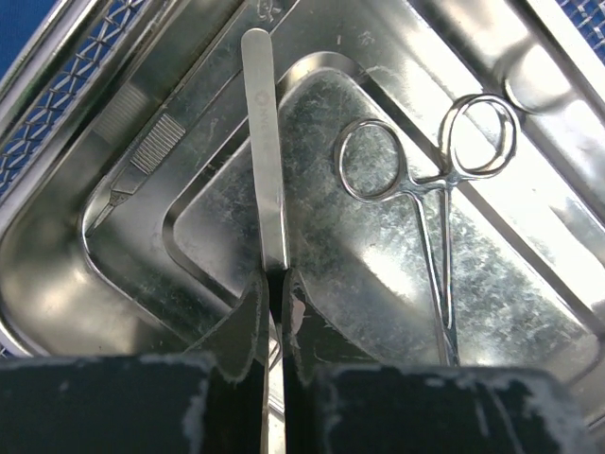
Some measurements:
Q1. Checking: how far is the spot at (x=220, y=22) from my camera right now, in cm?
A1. 12.5

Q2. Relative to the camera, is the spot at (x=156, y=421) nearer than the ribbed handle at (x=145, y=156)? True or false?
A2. true

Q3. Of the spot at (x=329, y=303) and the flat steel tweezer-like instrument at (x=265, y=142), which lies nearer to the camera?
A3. flat steel tweezer-like instrument at (x=265, y=142)

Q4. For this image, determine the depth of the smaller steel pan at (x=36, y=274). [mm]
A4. 122

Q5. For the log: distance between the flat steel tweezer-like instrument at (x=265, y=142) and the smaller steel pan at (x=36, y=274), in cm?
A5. 8.3

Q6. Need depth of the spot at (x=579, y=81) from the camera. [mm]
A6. 99

